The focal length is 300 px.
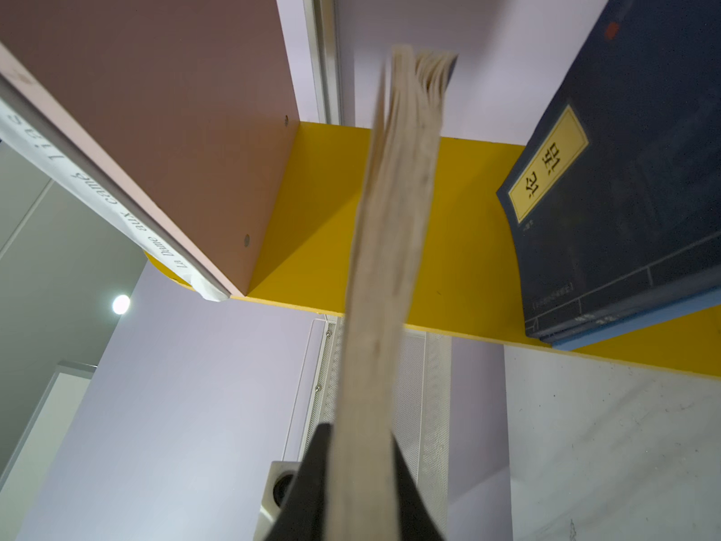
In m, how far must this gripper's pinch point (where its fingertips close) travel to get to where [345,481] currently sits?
0.02

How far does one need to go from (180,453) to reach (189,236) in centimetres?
66.1

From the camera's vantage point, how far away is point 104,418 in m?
0.67

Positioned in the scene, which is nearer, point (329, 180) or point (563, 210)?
point (563, 210)

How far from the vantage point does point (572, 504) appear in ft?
1.35

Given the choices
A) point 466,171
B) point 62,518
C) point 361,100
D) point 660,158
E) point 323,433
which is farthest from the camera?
point 62,518

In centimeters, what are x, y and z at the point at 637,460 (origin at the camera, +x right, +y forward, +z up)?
(28.3, 32.5, -18.2)

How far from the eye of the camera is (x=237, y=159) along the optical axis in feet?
0.70

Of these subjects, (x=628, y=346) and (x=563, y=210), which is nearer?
(x=563, y=210)

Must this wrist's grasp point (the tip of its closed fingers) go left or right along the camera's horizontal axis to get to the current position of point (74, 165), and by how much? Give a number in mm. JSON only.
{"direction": "left", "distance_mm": 110}

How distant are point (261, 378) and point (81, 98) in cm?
66.4

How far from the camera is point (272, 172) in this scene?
27.9cm

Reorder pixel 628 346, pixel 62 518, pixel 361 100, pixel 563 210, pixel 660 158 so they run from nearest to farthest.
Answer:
pixel 660 158 < pixel 563 210 < pixel 628 346 < pixel 361 100 < pixel 62 518

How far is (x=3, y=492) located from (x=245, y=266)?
1.11 m

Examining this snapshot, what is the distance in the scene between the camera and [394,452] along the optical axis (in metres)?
0.08

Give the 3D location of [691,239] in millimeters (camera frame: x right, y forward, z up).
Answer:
(131, 124, 12)

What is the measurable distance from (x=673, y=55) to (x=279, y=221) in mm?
264

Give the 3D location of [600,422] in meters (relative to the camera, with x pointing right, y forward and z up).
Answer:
(0.289, 0.382, -0.171)

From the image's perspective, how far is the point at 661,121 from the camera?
0.437ft

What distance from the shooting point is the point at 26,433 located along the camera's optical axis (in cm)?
81.5

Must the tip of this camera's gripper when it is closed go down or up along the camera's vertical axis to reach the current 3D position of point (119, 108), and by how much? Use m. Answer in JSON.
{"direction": "up", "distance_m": 0.109}

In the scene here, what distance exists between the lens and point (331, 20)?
1.036 feet

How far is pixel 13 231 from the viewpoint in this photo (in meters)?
1.33

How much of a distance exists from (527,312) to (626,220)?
0.361 ft

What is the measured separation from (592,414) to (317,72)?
1.714 feet

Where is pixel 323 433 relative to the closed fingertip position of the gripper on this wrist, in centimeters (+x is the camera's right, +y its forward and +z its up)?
(-0.6, -1.0, 0.5)

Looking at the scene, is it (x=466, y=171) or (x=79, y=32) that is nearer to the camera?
(x=79, y=32)
